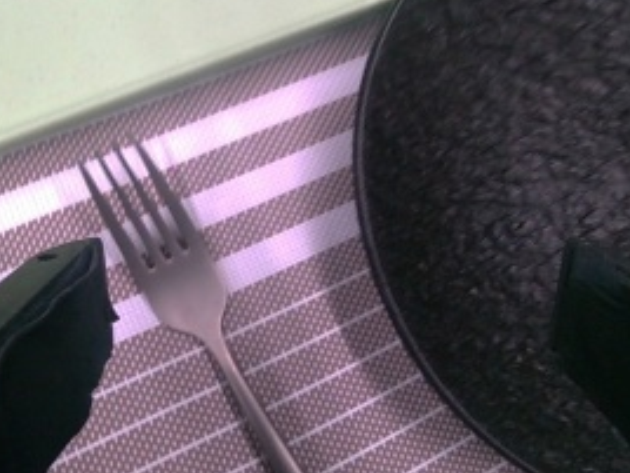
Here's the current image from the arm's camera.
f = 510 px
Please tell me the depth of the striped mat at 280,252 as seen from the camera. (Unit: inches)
About 7 in from the camera.
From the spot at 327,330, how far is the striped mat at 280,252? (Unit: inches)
Estimated: 1 in.
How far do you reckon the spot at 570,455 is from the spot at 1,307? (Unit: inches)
Approximately 6 in.
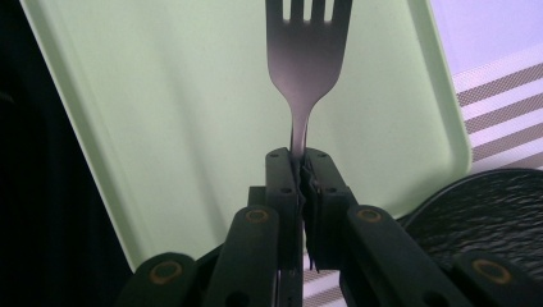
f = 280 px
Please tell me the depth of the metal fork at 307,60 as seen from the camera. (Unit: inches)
About 4 in from the camera.
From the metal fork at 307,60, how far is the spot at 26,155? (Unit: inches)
Estimated: 9 in.
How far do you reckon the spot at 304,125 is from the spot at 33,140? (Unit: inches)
Approximately 9 in.
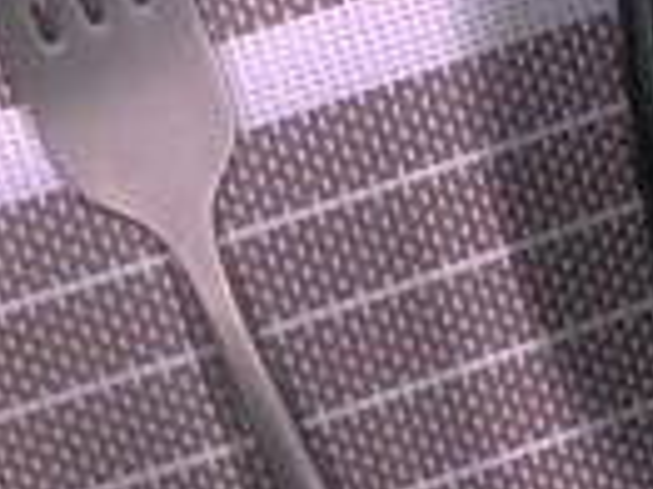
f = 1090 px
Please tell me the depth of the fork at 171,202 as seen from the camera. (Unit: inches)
About 5 in from the camera.
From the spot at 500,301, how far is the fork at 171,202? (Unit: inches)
Estimated: 2 in.
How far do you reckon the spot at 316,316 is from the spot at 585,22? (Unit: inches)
Approximately 2 in.
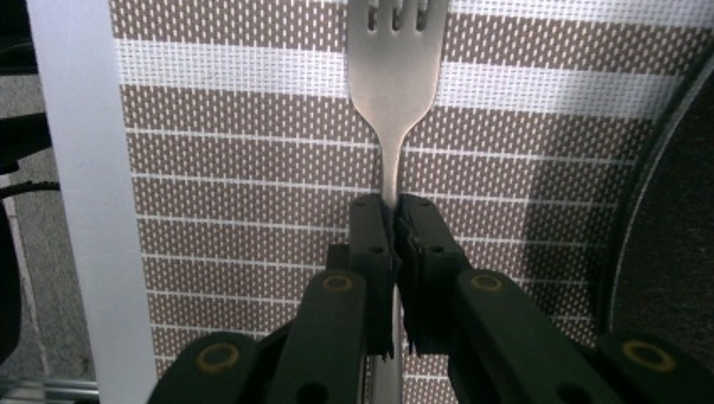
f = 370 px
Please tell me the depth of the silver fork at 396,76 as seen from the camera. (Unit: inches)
About 4 in from the camera.
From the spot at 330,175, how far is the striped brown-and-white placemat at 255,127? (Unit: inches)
Estimated: 1 in.
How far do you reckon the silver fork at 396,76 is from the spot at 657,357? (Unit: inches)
Approximately 3 in.
